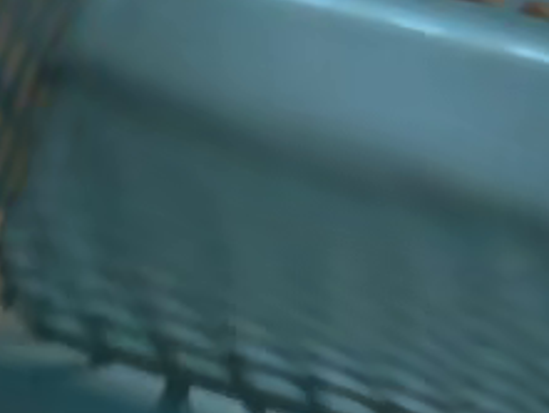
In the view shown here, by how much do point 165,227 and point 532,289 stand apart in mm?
184

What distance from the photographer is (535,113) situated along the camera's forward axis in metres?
0.454

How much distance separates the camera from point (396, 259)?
0.423m

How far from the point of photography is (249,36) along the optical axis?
1.442 ft

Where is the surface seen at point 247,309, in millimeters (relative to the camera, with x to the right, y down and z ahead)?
(-15, 51, 404)

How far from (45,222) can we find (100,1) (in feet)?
0.405

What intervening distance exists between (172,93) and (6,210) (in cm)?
10.6

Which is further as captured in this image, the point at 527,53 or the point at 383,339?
the point at 527,53

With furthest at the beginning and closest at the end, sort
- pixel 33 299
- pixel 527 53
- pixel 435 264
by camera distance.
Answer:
pixel 527 53 > pixel 435 264 > pixel 33 299

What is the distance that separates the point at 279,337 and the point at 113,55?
17.0 cm

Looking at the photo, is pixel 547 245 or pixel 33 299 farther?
pixel 547 245

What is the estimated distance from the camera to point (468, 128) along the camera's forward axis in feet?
1.466

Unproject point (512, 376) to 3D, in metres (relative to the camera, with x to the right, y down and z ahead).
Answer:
(0.112, 0.083, 0.416)

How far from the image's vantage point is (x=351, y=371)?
404 mm

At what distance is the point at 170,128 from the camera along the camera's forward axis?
421 millimetres

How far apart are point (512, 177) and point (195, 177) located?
162 millimetres

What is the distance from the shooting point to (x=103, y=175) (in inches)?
16.08

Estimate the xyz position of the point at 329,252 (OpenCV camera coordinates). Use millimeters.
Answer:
(25, 23, 418)

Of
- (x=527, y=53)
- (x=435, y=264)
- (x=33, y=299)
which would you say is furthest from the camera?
(x=527, y=53)

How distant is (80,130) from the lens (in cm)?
41.3

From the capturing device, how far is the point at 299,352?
402 mm

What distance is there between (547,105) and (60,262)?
0.265 metres

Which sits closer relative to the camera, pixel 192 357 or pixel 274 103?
pixel 192 357
